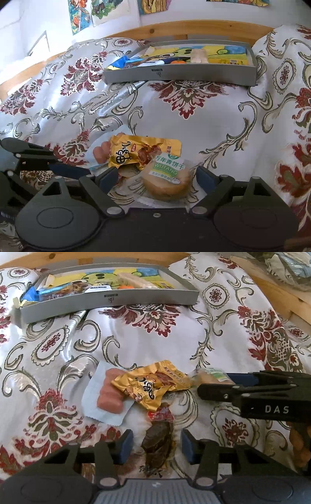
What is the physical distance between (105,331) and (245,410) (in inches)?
8.64

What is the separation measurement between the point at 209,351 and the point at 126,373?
15.9cm

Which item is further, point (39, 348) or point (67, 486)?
point (39, 348)

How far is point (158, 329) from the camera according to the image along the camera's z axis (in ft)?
0.876

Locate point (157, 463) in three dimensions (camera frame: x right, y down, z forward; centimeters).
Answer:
(0.2, 7.6, 13.2)

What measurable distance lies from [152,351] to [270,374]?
0.582 ft

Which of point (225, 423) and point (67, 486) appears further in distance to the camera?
point (225, 423)

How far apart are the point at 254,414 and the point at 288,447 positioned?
0.130 m

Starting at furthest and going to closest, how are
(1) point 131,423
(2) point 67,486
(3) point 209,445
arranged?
(1) point 131,423 > (3) point 209,445 > (2) point 67,486

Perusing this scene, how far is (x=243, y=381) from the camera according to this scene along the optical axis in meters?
0.202

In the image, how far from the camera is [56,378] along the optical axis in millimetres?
183

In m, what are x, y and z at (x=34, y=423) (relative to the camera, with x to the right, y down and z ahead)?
(-0.143, 0.049, 0.150)

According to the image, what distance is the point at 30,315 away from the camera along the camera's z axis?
21.3 cm

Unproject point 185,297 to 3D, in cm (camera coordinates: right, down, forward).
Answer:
(6.1, -16.9, 31.0)

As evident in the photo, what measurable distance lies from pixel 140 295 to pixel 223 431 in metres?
0.261

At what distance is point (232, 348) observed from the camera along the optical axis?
10.56 inches

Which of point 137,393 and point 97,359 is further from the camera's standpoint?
point 97,359

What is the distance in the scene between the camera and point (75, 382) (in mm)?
193

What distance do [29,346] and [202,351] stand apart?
30.0 cm

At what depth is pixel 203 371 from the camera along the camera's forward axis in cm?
20.2

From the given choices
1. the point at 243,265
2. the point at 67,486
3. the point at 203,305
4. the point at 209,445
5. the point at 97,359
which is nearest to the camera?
the point at 67,486

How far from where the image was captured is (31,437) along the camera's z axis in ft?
0.451

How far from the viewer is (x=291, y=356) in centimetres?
20.1
